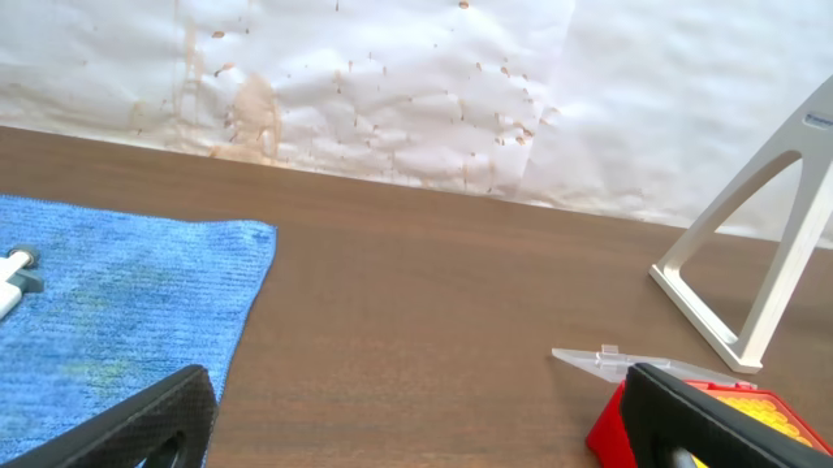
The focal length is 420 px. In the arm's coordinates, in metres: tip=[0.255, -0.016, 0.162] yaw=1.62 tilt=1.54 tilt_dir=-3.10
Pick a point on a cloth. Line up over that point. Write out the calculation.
Cloth: at (137, 313)
Spot straight below the gripper: below the picture
Error right in the picture ≈ -0.182 m
Error up in the picture ≈ 0.166 m
Picture right, in the arm's axes = (cos(yaw), sin(yaw)) = (cos(1.62), sin(1.62)) = (-0.049, 0.999)
Picture up, in the arm's axes = (-sin(yaw), cos(yaw)) = (-0.999, -0.049)
Move = error right × picture right + error up × picture up = -0.182 × (-0.049, 0.999) + 0.166 × (-0.999, -0.049) = (-0.157, -0.190) m
Target = tip + move = (0.255, -0.016) + (-0.157, -0.190) = (0.098, -0.206) m
Distance to move = √((-0.157)² + (-0.190)²) = 0.246 m
Lined up before moving (within 0.02 m)? 0.246 ≥ 0.02, so no
